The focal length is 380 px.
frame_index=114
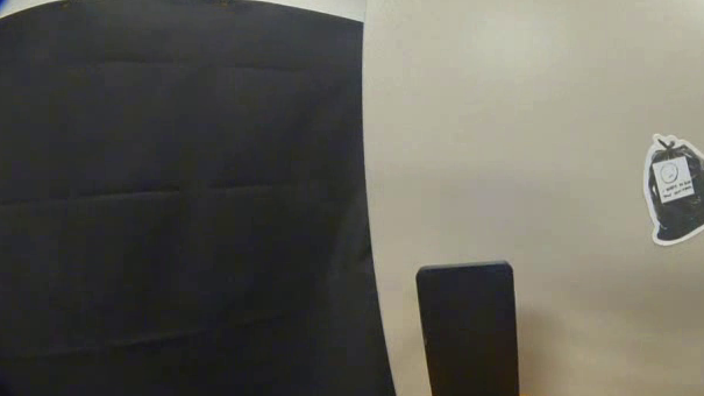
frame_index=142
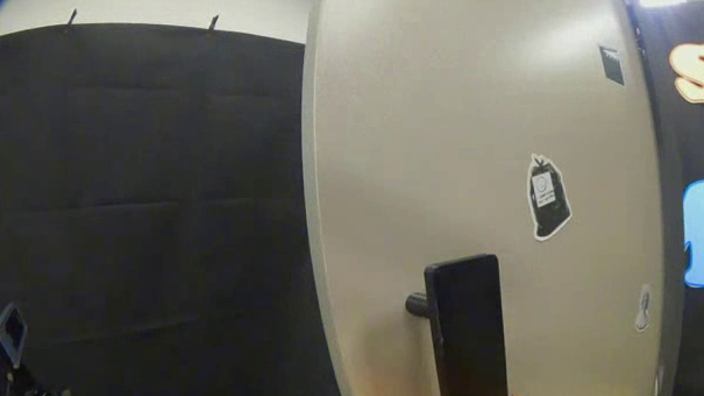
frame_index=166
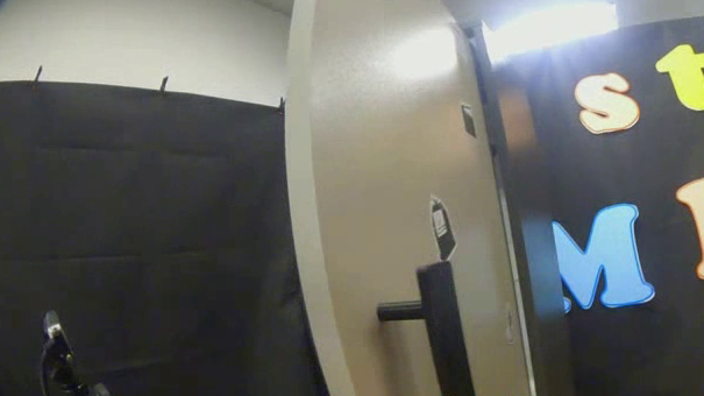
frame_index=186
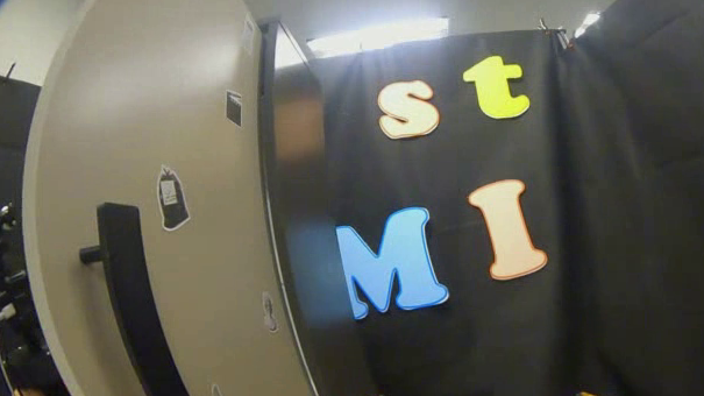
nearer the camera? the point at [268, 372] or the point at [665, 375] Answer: point at [268, 372]
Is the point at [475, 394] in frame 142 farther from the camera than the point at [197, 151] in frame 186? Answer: no
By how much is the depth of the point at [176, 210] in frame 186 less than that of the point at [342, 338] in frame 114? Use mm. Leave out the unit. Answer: 878
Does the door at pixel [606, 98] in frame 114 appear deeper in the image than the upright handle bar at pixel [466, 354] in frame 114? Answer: yes
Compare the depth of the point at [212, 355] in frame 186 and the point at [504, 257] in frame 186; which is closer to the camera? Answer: point at [212, 355] in frame 186
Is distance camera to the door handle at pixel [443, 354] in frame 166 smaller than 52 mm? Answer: no
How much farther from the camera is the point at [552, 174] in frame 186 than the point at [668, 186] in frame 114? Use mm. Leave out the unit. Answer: 778
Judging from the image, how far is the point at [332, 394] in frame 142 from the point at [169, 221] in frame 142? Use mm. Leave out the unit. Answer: 874
